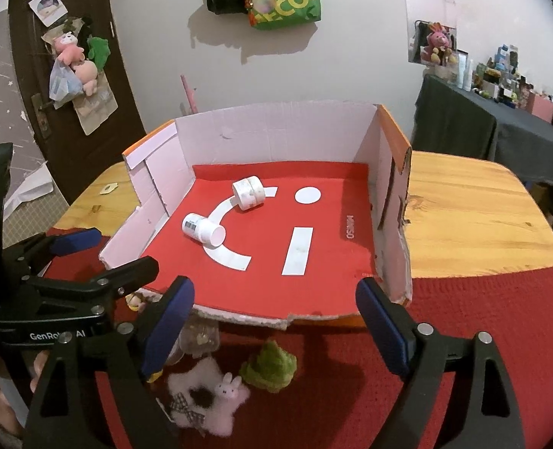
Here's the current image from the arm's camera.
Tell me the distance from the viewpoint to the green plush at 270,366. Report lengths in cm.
13.5
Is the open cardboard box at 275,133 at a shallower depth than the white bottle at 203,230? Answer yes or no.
No.
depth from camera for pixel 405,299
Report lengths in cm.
12.3
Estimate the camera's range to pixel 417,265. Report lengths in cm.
20.2
